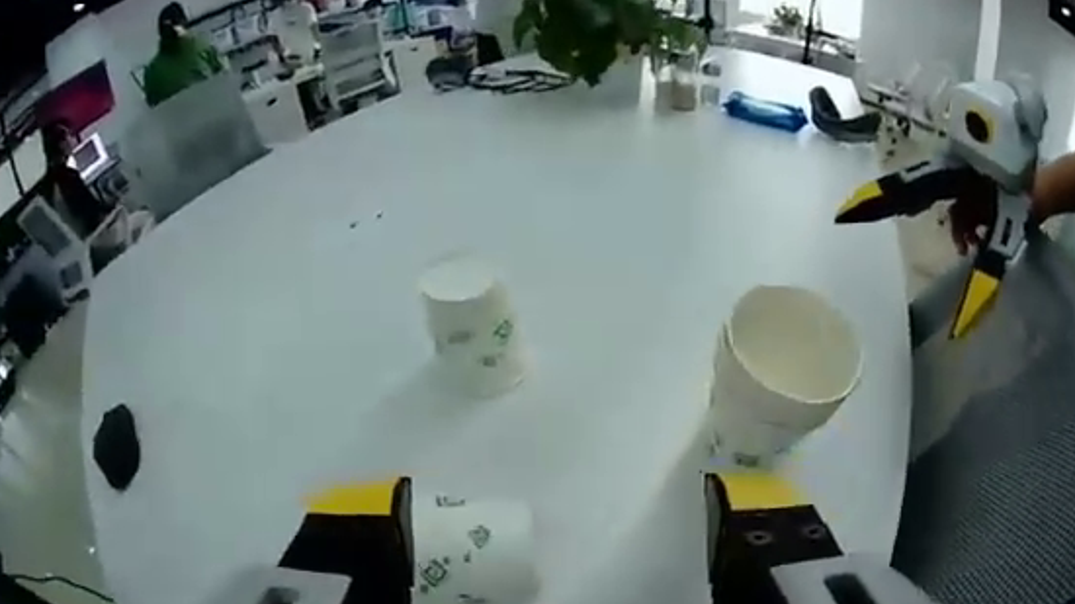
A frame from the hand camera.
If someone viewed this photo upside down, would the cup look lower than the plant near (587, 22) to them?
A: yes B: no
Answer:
B
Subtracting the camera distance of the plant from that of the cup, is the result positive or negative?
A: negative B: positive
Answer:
A
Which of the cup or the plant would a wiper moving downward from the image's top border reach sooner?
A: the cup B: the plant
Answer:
B
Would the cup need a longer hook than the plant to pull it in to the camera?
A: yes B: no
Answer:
B
